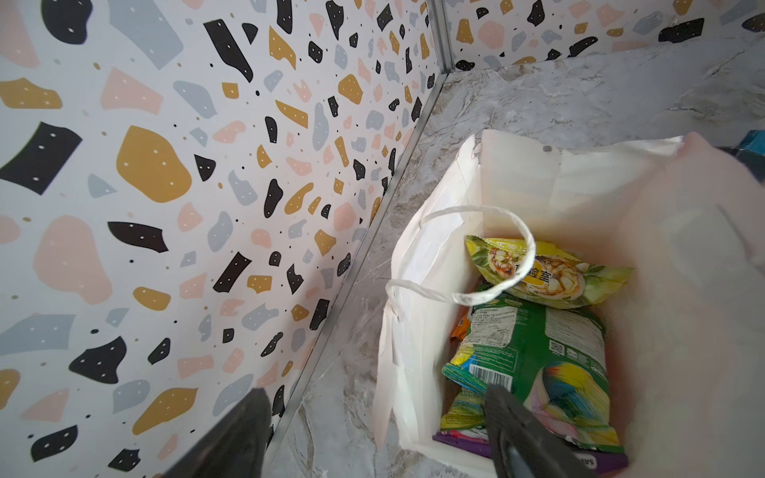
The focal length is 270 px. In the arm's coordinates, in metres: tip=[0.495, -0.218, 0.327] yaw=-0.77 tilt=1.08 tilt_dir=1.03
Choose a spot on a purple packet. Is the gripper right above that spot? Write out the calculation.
Purple packet: pixel (464, 442)
Spot straight below the gripper: (474, 420)
Offset right in the picture: about 0.028 m (measured parallel to the ground, though from here the point appears left of the landing spot)
Offset up in the picture: about -0.012 m
Picture right, in the arm's axes = (cos(yaw), sin(yaw)) = (cos(-0.77), sin(-0.77)) = (0.718, -0.696)
Picture up, in the arm's axes = (-sin(yaw), cos(yaw)) = (0.696, 0.718)
Move = offset right * picture right + offset up * picture up = 0.028 * (0.718, -0.696) + (-0.012) * (0.696, 0.718) = (0.012, -0.028) m
Target = tip + move = (0.495, -0.218) + (0.012, -0.028) = (0.507, -0.246) m
Distance to move = sqrt(0.012^2 + (-0.028)^2) = 0.030 m
Lined up (within 0.02 m)? 0.030 >= 0.02, so no
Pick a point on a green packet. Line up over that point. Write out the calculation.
Green packet: pixel (538, 351)
Spot straight below the gripper: (474, 420)
Offset right in the picture: about 0.076 m
Offset up in the picture: about 0.046 m
Picture right, in the arm's axes = (cos(yaw), sin(yaw)) = (cos(-0.77), sin(-0.77)) = (0.718, -0.696)
Picture up, in the arm's axes = (-sin(yaw), cos(yaw)) = (0.696, 0.718)
Move = offset right * picture right + offset up * picture up = 0.076 * (0.718, -0.696) + 0.046 * (0.696, 0.718) = (0.087, -0.020) m
Target = tip + move = (0.495, -0.218) + (0.087, -0.020) = (0.582, -0.238) m
Distance to move = sqrt(0.087^2 + (-0.020)^2) = 0.089 m
Lined up before moving (within 0.02 m)? 0.089 >= 0.02, so no
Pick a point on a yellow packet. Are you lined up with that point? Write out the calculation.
Yellow packet: pixel (550, 273)
Spot straight below the gripper: (474, 420)
Offset right in the picture: about 0.103 m
Offset up in the picture: about 0.105 m
Picture right, in the arm's axes = (cos(yaw), sin(yaw)) = (cos(-0.77), sin(-0.77)) = (0.718, -0.696)
Picture up, in the arm's axes = (-sin(yaw), cos(yaw)) = (0.696, 0.718)
Move = offset right * picture right + offset up * picture up = 0.103 * (0.718, -0.696) + 0.105 * (0.696, 0.718) = (0.147, 0.004) m
Target = tip + move = (0.495, -0.218) + (0.147, 0.004) = (0.642, -0.214) m
Distance to move = sqrt(0.147^2 + 0.004^2) = 0.147 m
Lined up (within 0.02 m)? 0.147 >= 0.02, so no
